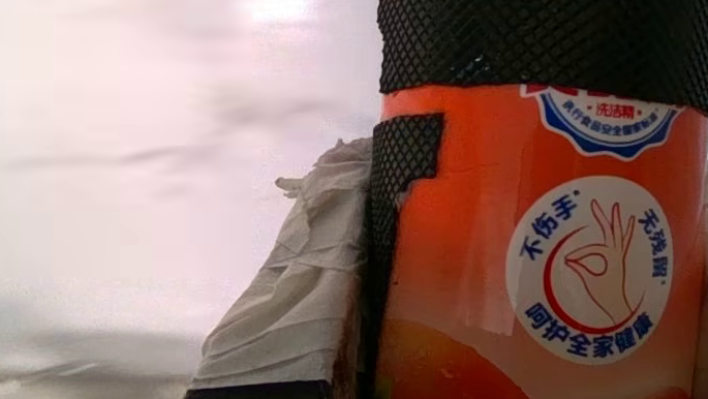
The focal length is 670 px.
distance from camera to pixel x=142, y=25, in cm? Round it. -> approximately 44 cm
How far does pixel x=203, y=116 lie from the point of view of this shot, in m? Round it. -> approximately 0.47 m
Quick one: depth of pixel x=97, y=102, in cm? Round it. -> approximately 47 cm
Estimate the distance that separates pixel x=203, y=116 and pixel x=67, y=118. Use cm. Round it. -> approximately 9 cm
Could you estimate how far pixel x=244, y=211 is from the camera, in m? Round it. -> approximately 0.50 m
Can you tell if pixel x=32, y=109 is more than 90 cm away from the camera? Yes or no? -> no
